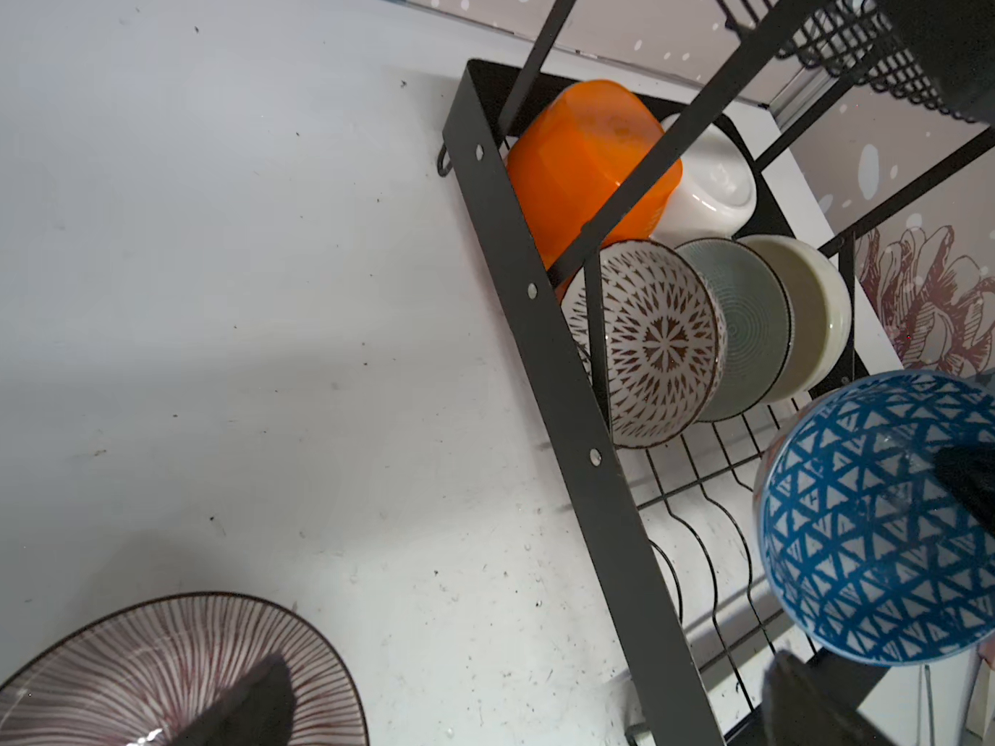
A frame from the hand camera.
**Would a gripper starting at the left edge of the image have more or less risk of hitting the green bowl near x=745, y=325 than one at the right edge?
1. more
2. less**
2. less

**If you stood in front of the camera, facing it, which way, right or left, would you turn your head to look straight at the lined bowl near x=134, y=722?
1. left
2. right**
2. right

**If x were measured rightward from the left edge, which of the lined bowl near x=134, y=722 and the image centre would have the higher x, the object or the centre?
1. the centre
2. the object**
1. the centre

